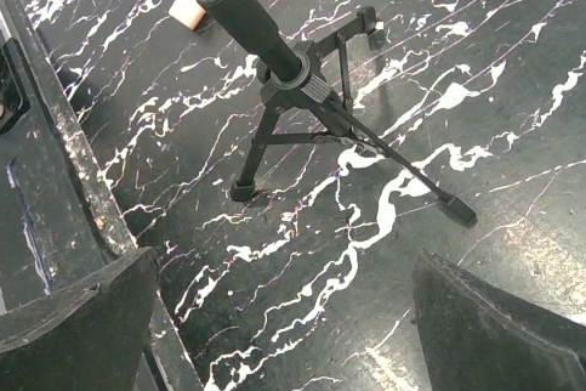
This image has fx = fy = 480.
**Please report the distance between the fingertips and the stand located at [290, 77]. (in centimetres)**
12.2 cm

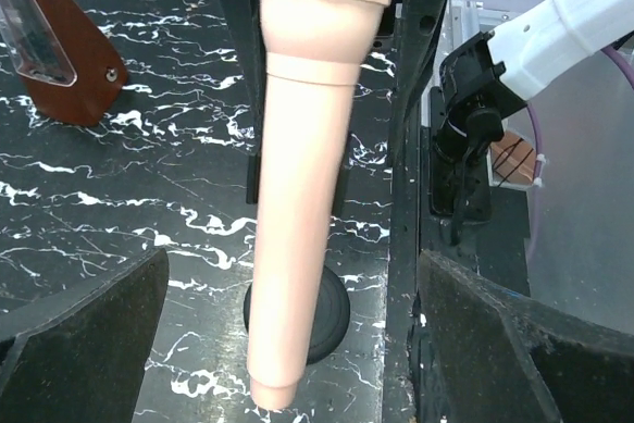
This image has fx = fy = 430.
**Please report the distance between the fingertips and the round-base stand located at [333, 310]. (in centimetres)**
29.9 cm

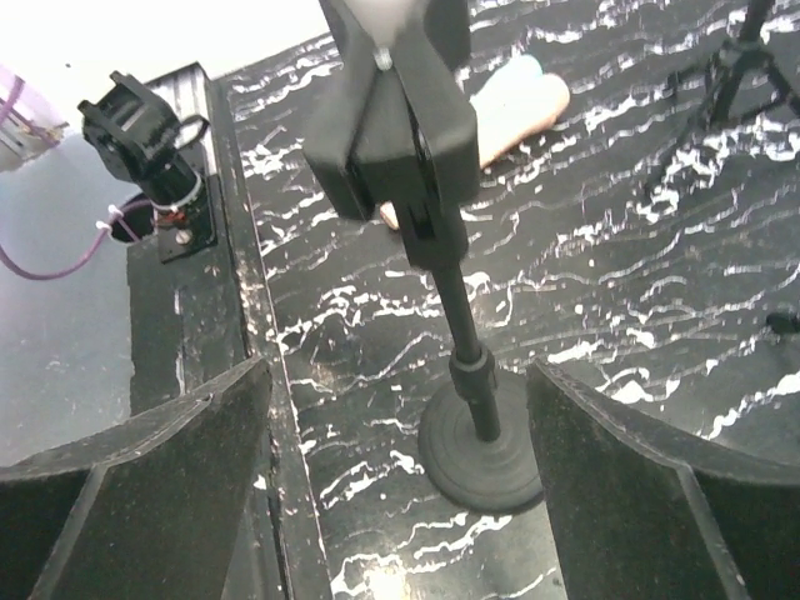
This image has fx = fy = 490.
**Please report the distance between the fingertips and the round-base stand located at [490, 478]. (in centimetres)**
22.7 cm

